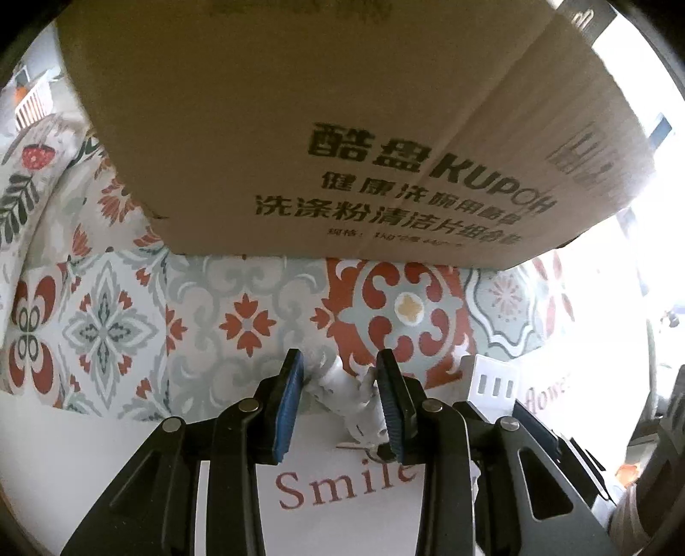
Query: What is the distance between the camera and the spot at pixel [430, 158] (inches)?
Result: 2.4 inches
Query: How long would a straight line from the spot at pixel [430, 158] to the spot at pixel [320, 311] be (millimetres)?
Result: 77 millimetres
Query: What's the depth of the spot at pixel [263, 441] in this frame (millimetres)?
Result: 63 millimetres
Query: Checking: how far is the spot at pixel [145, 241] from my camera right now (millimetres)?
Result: 104 millimetres
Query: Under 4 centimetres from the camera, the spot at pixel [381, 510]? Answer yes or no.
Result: No
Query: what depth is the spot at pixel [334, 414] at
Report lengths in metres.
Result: 0.103 metres
